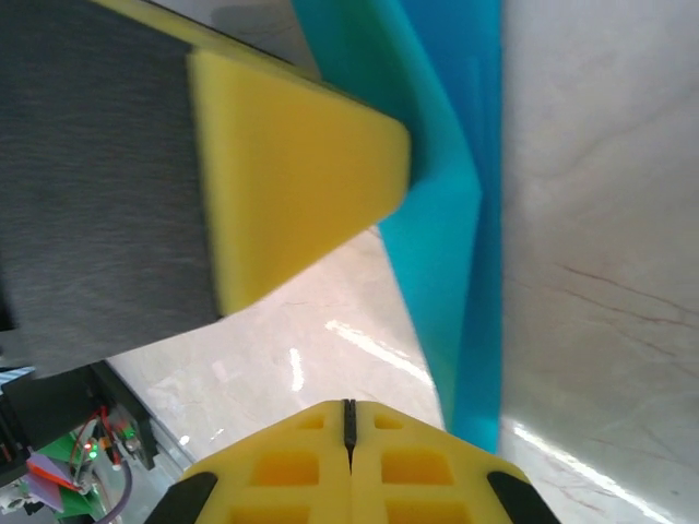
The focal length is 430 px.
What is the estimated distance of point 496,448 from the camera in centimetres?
9.9

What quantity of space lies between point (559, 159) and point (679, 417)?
4.7 centimetres

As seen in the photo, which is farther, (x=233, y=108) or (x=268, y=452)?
(x=268, y=452)

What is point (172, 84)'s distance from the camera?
48mm

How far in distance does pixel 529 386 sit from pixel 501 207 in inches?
1.50

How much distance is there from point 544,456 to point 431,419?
0.094ft

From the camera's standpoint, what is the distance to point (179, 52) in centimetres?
4.7

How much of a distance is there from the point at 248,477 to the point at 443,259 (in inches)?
2.13

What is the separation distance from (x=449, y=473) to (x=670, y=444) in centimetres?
4.1

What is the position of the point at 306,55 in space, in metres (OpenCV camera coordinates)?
(-0.009, -0.047, 0.096)

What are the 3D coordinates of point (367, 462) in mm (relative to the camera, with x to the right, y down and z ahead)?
(4, 31, 66)

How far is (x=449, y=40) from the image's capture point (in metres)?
0.073

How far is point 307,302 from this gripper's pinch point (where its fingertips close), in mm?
46

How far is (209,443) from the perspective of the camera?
24.7cm

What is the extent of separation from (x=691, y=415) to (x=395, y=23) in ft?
0.274

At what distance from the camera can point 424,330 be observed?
3.92 inches

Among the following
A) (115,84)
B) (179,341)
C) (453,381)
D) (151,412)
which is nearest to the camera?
(115,84)

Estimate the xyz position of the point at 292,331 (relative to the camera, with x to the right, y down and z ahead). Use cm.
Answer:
(-1.7, 2.2, 14.2)

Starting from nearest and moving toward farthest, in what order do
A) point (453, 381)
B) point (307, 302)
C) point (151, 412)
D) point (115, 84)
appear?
point (115, 84) < point (453, 381) < point (307, 302) < point (151, 412)

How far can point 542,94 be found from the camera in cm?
6.7

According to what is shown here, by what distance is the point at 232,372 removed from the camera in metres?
0.187

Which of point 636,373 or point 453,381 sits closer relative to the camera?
point 636,373

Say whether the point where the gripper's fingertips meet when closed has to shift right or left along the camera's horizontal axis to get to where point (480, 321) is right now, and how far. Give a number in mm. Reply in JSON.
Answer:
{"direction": "right", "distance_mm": 27}

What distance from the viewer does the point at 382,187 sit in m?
0.073

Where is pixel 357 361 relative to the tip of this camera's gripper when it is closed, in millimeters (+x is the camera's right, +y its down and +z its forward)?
(2, -7, 31)

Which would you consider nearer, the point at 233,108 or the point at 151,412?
the point at 233,108

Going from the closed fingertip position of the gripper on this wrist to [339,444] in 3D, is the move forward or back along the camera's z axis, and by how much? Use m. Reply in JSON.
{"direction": "back", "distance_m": 0.022}
